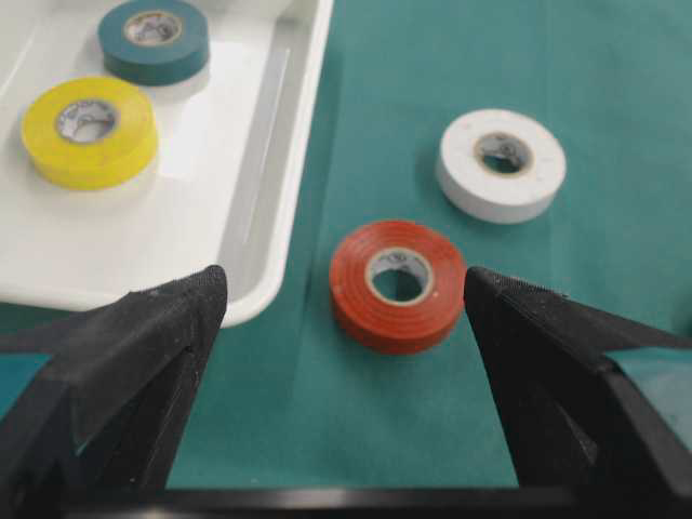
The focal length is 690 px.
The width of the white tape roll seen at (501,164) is 74 millimetres.
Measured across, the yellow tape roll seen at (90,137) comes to 73 millimetres.
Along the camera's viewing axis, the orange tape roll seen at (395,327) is 345 millimetres out.
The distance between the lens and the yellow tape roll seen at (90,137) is 415 millimetres.
